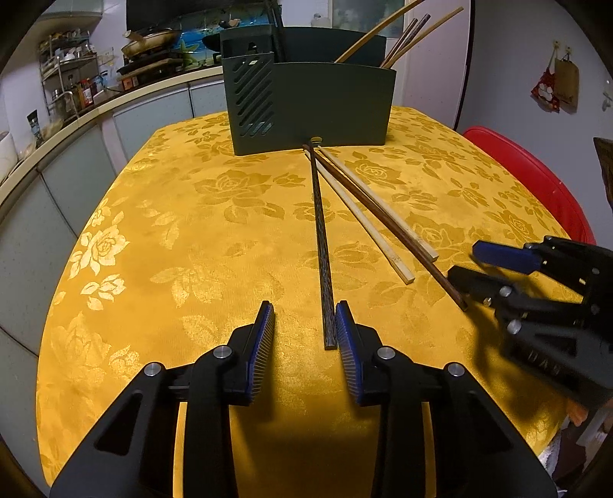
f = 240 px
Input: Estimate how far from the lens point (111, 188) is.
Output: 0.241 meters
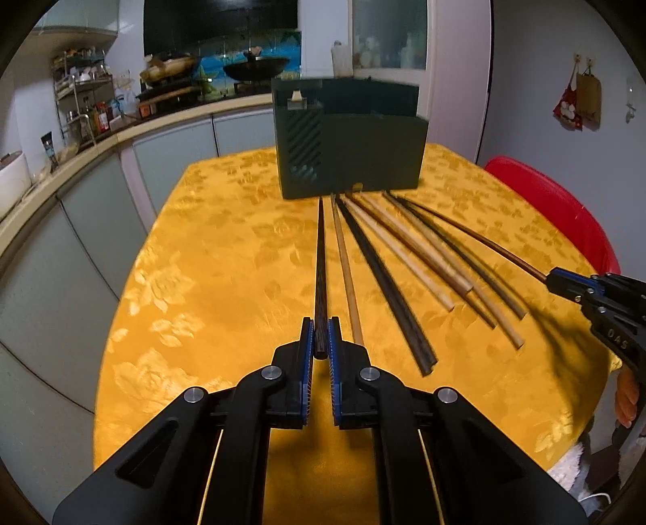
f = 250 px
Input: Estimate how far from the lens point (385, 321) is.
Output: 0.186 meters
